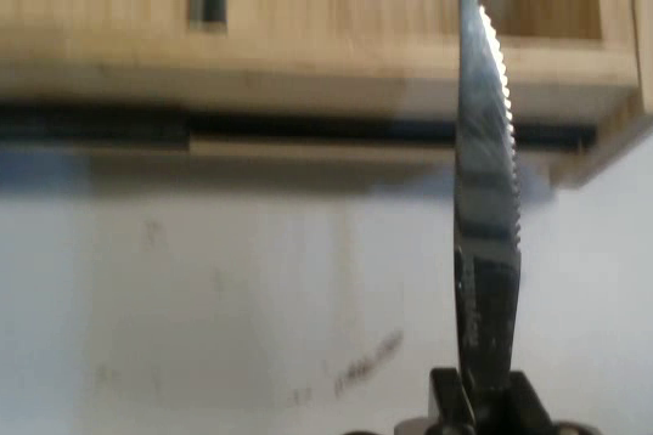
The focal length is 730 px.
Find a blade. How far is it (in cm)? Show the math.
Pixel: (487, 254)
Endpoints: (455, 195), (517, 195)
Span in pixels = 517 - 455 = 62 px
True span ≈ 1.4 cm
Depth = focal length · true span / span in pixels = 730 · 1.4 / 62 = 16.5 cm
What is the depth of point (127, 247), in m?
0.363
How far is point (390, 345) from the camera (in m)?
0.369
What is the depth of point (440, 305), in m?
0.376
